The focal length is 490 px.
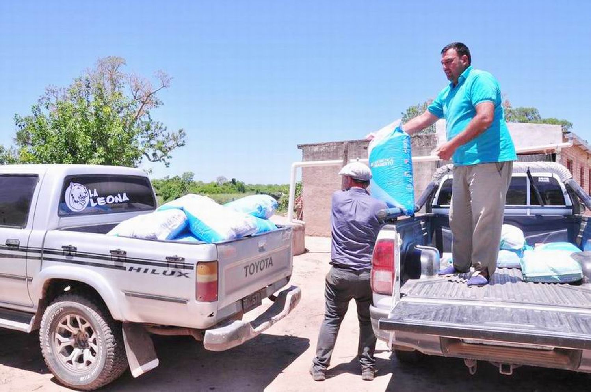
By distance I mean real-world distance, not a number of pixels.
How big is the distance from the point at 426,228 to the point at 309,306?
2.48 m

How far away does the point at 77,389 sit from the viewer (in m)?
4.29

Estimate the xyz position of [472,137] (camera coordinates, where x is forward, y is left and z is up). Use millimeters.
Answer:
(3707, -1347, 448)

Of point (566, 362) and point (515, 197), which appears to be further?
point (515, 197)

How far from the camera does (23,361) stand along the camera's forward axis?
16.6 feet

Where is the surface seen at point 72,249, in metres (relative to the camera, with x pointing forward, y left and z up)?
(4.25, 1.94, -0.46)

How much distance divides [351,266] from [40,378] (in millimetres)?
3105

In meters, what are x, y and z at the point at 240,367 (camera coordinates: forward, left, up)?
(4.85, 0.54, -1.71)

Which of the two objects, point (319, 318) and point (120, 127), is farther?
point (120, 127)

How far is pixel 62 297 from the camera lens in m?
4.37

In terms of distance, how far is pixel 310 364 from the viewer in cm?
492

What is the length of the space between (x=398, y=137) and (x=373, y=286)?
64.3 inches

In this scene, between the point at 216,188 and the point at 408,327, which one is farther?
the point at 216,188

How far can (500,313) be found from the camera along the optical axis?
10.4 feet

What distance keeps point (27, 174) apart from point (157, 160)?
76.0ft

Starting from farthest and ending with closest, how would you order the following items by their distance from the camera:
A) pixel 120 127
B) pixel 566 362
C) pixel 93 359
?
pixel 120 127 > pixel 93 359 > pixel 566 362

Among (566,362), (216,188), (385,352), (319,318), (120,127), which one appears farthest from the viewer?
(216,188)

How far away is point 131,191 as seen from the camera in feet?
18.6

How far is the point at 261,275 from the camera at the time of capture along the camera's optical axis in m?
4.65

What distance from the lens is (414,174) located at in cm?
1416

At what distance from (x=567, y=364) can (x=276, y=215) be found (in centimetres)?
1931

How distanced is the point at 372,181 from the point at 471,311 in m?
1.88

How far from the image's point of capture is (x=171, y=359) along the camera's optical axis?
5.07m
